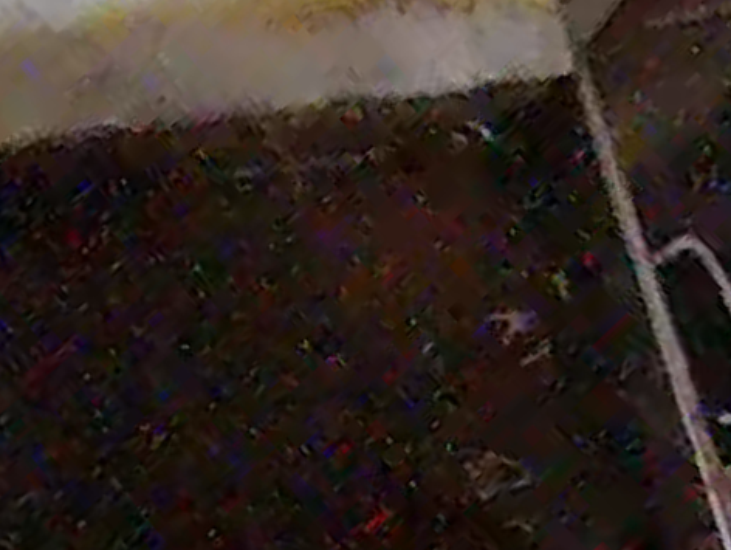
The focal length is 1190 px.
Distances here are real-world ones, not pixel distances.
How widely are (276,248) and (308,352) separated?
8.1 cm

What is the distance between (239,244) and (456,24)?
224 millimetres

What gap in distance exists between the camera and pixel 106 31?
85.4 centimetres

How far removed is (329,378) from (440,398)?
0.276ft

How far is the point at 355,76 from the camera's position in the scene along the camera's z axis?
87.6cm

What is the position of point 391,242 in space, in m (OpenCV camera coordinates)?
(0.018, -0.023, 0.860)

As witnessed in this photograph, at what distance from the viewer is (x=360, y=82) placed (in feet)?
2.883

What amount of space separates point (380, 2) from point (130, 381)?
33.1cm

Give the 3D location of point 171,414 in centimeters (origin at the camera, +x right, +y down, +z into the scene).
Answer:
(-14.5, 10.4, 88.4)

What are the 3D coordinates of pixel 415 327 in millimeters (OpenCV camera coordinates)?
(36, 38, 873)

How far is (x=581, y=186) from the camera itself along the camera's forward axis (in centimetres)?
81.1

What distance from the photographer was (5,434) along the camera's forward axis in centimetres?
86.2

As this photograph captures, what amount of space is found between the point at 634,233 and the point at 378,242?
0.179m

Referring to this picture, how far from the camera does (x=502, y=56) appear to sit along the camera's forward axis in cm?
87.2

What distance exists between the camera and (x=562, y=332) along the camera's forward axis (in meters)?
0.844

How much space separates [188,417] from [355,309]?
0.489 feet

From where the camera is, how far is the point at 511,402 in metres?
0.861

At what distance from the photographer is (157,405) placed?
882mm
